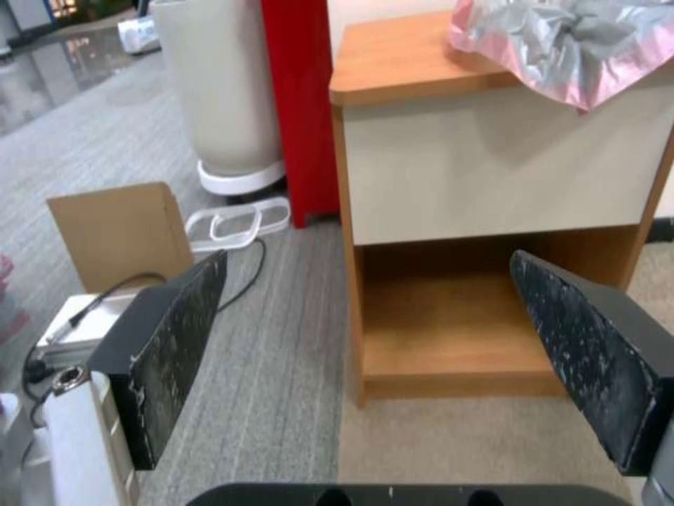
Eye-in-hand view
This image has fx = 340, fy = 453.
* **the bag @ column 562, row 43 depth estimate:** 33.4 cm
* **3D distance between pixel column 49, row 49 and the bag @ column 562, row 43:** 576.0 cm
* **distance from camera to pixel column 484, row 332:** 62.1 cm
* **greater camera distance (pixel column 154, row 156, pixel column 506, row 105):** pixel column 154, row 156
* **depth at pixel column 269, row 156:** 108.7 cm
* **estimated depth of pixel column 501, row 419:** 58.5 cm
